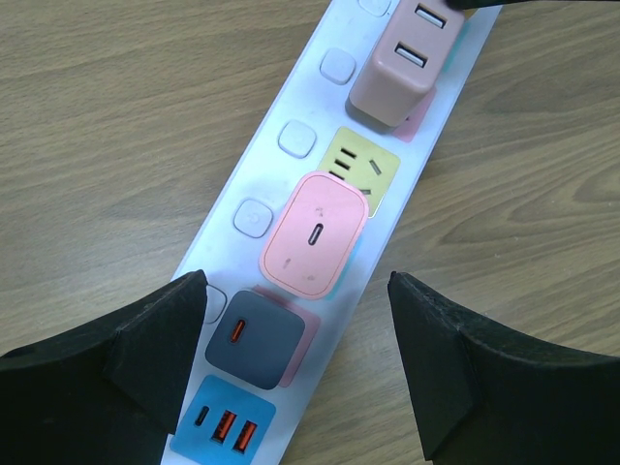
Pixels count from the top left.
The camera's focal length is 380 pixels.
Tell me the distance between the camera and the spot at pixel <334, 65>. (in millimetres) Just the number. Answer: 178
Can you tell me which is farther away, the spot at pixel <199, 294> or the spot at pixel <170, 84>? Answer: spot at pixel <170, 84>
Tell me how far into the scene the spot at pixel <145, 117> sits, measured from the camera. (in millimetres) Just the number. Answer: 194
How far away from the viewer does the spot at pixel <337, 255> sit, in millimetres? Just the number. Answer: 128
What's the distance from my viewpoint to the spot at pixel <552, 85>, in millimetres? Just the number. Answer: 230
